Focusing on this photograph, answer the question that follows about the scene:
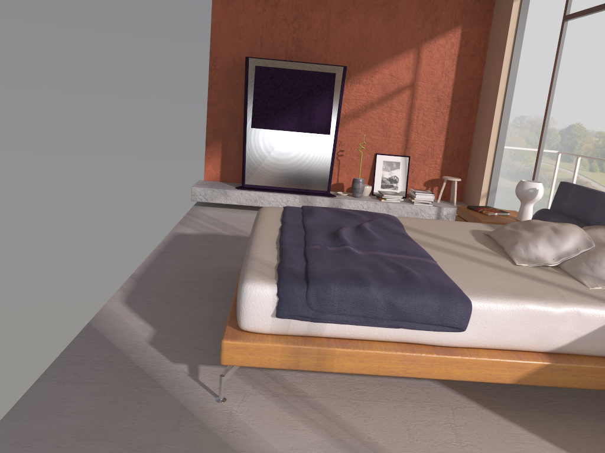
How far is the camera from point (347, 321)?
2376 mm

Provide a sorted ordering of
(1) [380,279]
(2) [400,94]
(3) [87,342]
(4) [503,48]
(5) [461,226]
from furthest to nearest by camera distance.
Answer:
(2) [400,94], (4) [503,48], (5) [461,226], (3) [87,342], (1) [380,279]

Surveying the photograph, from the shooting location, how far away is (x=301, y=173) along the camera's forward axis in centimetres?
645

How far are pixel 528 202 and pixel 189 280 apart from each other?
111 inches

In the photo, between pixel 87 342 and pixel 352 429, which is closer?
pixel 352 429

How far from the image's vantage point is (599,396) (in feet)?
9.08

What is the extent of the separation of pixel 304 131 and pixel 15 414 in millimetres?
4772

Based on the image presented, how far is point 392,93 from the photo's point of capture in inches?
265

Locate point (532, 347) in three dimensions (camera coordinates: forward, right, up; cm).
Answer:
(247, 109, -57)

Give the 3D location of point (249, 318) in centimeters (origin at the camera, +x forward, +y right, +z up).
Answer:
(239, -24, -42)

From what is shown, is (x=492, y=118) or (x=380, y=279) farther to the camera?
(x=492, y=118)

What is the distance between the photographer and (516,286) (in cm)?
262

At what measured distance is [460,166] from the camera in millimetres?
6978

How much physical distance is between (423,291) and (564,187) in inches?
88.8

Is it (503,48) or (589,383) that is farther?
(503,48)

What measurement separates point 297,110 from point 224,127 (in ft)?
3.43

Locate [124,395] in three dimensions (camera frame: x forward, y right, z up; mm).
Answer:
(2389, -812, -772)

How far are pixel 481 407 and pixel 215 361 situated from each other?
4.47 feet

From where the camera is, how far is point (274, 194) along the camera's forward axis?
21.0 ft

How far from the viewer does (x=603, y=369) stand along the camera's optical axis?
2.43m

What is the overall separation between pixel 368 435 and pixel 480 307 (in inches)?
30.3

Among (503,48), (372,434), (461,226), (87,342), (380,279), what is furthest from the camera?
(503,48)

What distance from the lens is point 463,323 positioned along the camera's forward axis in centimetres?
237
